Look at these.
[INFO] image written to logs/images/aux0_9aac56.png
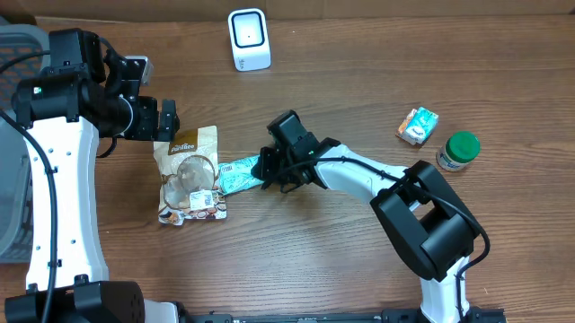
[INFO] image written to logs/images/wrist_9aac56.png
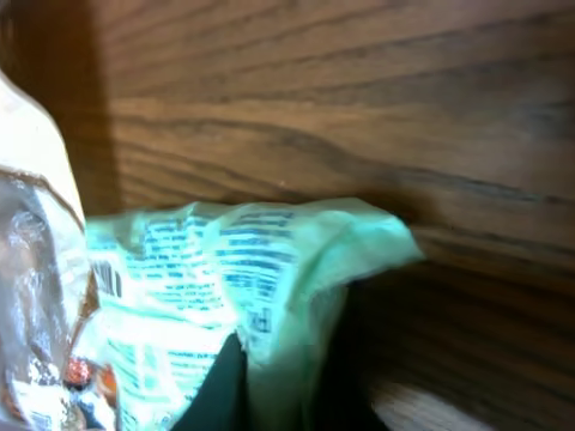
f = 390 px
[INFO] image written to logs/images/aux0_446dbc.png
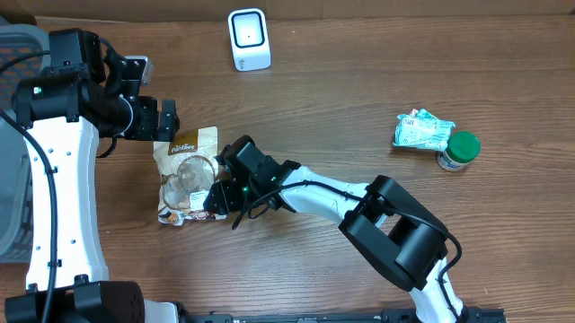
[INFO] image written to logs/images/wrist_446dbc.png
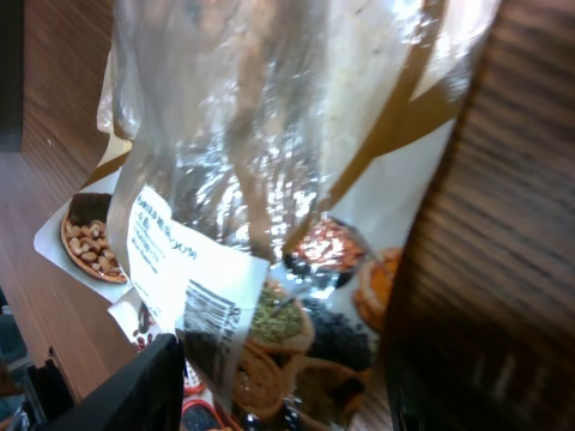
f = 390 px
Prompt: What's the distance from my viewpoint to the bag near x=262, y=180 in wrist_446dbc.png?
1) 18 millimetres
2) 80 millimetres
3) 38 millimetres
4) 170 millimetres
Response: 2

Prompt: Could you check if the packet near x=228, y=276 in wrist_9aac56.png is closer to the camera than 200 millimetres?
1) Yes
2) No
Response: 1

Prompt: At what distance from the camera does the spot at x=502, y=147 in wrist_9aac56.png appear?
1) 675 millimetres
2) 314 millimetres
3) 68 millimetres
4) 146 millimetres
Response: 3

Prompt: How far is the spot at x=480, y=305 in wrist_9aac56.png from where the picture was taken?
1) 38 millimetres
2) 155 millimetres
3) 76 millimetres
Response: 3

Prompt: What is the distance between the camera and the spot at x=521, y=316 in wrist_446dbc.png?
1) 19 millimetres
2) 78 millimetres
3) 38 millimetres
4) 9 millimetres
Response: 2

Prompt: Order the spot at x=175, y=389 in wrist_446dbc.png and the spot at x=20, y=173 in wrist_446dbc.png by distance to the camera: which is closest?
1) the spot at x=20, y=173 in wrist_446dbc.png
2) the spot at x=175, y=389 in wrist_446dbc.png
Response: 2

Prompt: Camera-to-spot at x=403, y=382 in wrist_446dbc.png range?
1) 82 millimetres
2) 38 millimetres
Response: 1

